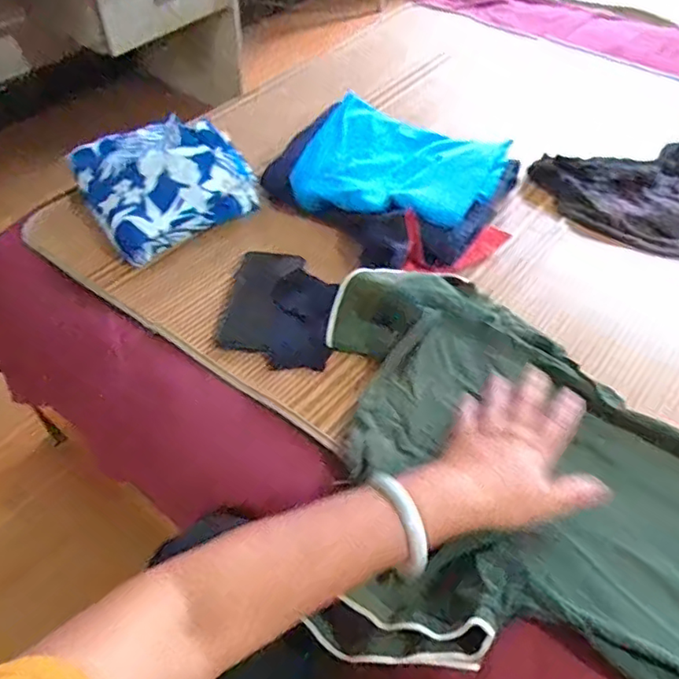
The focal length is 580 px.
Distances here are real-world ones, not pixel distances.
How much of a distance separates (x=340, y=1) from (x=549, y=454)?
221.4 cm

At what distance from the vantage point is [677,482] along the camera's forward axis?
1.656 ft

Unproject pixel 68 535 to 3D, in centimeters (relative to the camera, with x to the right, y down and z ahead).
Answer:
(-46.8, 33.8, 97.7)

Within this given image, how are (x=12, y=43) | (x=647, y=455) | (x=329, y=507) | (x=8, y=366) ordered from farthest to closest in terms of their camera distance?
(x=12, y=43) > (x=8, y=366) > (x=647, y=455) > (x=329, y=507)

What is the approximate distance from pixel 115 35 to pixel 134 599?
129.6 centimetres

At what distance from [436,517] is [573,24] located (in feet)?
3.716

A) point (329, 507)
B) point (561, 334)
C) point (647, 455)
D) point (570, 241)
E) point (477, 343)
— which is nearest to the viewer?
point (329, 507)

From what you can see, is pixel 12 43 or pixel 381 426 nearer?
pixel 381 426

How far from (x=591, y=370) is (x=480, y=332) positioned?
0.124 meters

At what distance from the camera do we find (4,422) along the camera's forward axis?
1.170 metres

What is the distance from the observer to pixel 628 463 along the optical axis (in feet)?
1.687

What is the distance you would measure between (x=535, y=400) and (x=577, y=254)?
279 millimetres

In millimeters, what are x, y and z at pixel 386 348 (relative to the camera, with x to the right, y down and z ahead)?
(48, 9, 602)

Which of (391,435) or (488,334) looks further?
(488,334)

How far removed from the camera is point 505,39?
1126 millimetres

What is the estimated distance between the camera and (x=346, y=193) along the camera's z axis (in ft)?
2.424

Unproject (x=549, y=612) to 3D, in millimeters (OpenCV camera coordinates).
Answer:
(152, 199, 433)

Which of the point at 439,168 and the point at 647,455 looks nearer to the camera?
the point at 647,455

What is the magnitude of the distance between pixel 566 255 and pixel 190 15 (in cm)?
116.2

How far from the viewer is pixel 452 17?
1.156m

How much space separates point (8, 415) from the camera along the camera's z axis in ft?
3.844

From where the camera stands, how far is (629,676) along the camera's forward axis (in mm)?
418

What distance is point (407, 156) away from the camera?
81.0 cm
